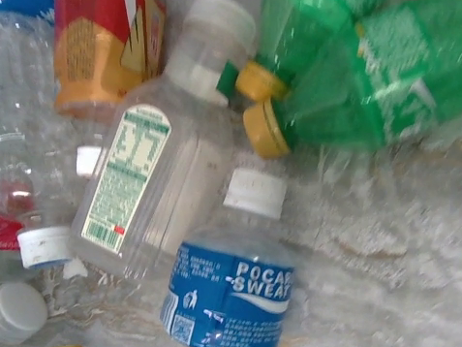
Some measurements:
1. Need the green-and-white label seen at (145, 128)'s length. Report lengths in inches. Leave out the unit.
3.0
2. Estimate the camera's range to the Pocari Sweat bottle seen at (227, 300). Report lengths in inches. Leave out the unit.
6.7
